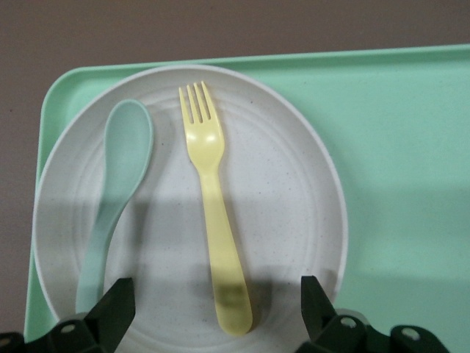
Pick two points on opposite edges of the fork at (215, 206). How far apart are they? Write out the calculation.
Physical span ≈ 15.5 cm
Endpoints: (196, 83), (236, 335)
Span in pixels = √((236 - 196)² + (335 - 83)²) = 255 px
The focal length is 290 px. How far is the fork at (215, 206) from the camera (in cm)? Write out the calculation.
Distance = focal length · physical span / span in pixels = 290 · 15.5 / 255 = 17.6 cm
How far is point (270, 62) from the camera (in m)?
0.183
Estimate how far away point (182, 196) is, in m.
0.191
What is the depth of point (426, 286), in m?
0.172
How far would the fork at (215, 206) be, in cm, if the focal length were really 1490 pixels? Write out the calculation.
Distance = focal length · physical span / span in pixels = 1490 · 15.5 / 255 = 90.6 cm
